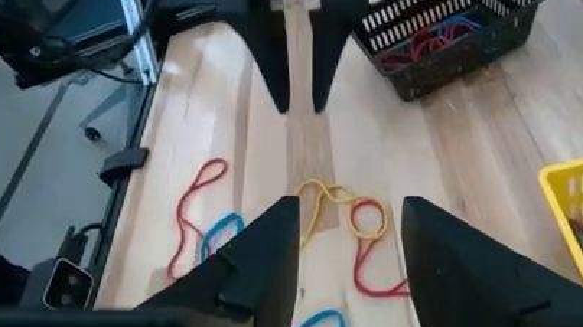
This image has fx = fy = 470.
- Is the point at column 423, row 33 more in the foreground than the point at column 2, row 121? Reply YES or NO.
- YES.
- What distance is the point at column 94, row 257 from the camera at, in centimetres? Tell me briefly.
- Approximately 46.8 cm.
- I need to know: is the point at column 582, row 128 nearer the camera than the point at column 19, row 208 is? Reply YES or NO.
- YES.
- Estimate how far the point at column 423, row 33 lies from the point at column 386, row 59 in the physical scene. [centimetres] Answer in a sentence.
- I'd say 4.8 cm.
